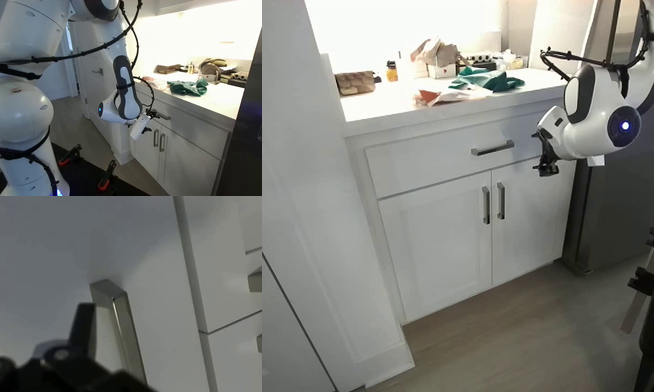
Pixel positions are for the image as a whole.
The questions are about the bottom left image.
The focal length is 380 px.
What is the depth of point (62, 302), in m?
0.271
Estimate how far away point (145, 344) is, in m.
0.305
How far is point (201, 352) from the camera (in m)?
0.335
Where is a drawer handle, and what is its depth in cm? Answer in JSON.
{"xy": [124, 336], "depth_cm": 25.5}
